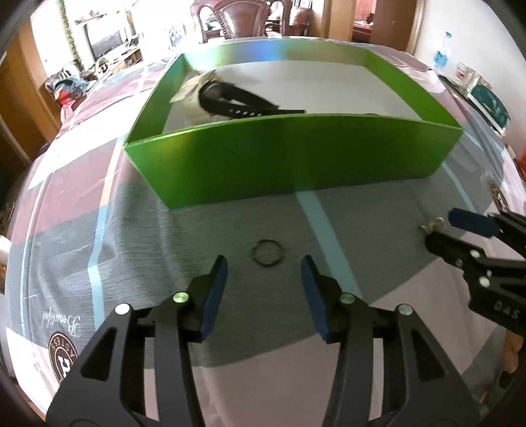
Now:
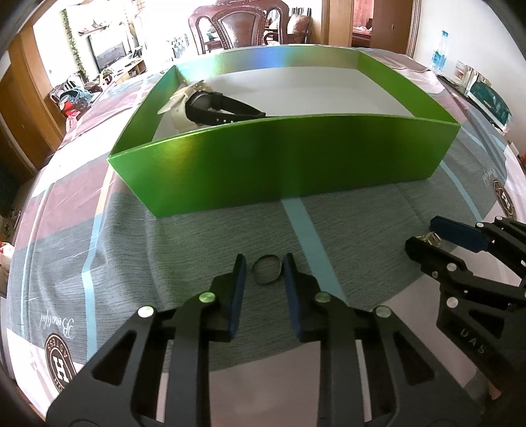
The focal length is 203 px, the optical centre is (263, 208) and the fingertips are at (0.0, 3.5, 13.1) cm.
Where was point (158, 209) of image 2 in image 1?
[171, 200]
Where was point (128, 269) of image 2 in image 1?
[141, 262]
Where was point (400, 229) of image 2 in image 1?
[405, 222]
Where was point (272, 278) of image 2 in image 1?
[287, 268]
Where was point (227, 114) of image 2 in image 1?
[240, 105]
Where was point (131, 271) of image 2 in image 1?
[143, 264]
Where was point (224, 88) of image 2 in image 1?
[234, 79]
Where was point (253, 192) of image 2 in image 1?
[270, 184]
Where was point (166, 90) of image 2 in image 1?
[174, 79]
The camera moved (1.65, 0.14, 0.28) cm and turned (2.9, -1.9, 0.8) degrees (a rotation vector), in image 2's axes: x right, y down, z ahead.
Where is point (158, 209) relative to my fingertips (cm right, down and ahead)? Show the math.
In image 1: (171, 200)
Lens distortion: too large to triangulate
Estimated depth ≈ 14.3 cm
Right of the camera ≈ -8.2 cm
Down from the camera ≈ 0.1 cm
Offset = (right, down, depth) - fingertips = (-8.2, 0.1, 14.3) - (0.0, 3.5, 13.1) = (-8.2, -3.4, 1.2) cm
Would the fingertips close on that exact spot? no
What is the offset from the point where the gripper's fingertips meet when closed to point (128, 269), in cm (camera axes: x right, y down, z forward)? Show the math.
In image 1: (141, 262)
Lens distortion: too large to triangulate
Estimated depth ≈ 12.3 cm
Right of the camera ≈ -10.1 cm
Down from the camera ≈ 4.6 cm
Offset = (right, down, depth) - fingertips = (-10.1, 4.6, 12.3) - (0.0, 3.5, 13.1) = (-10.1, 1.1, -0.8) cm
Would the fingertips close on that exact spot? no
